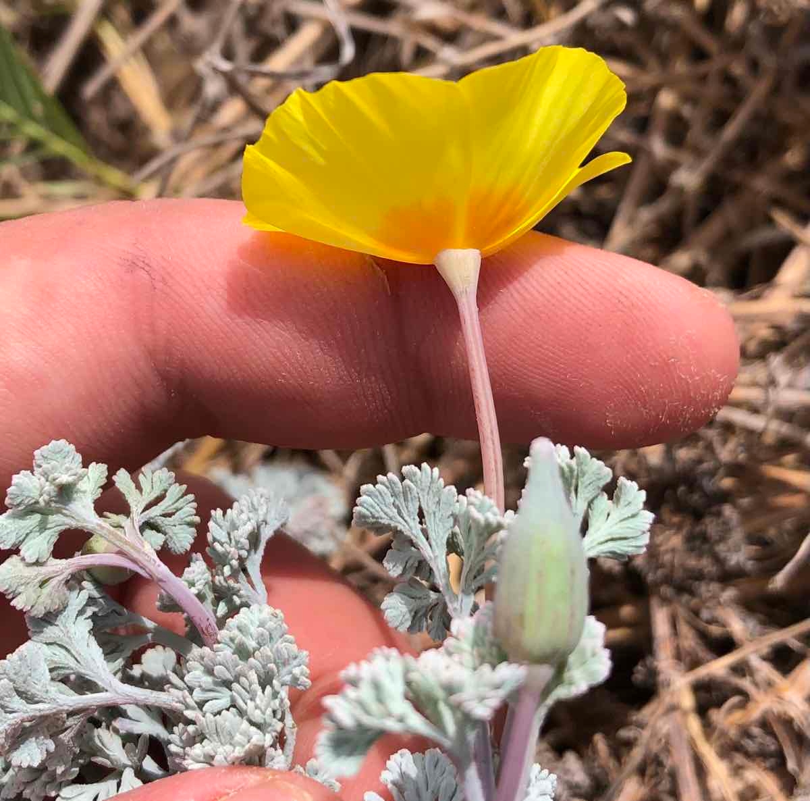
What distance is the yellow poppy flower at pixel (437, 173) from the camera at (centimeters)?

10.1 cm.

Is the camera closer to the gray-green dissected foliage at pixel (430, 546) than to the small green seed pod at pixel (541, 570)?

No.

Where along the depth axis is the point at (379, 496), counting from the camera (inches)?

4.0 in.

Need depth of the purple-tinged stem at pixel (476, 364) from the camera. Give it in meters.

0.102 m.

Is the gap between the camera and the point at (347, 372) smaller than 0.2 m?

Yes.

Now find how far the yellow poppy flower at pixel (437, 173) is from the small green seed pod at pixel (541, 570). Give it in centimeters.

3.5 cm.

